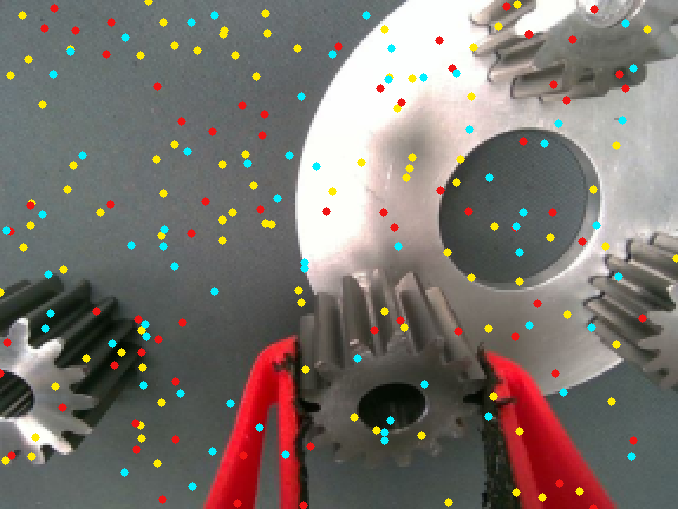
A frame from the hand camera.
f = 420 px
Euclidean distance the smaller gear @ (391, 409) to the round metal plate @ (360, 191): 2.5 inches
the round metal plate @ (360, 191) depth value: 5.0 inches
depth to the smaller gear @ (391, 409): 3.7 inches
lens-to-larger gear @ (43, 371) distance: 4.5 inches
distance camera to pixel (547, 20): 3.5 inches
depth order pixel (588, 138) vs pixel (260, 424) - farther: pixel (588, 138)
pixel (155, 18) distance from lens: 4.5 inches
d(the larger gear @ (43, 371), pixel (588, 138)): 6.8 inches
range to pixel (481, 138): 4.8 inches
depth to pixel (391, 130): 4.8 inches
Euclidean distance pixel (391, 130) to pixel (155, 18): 2.9 inches
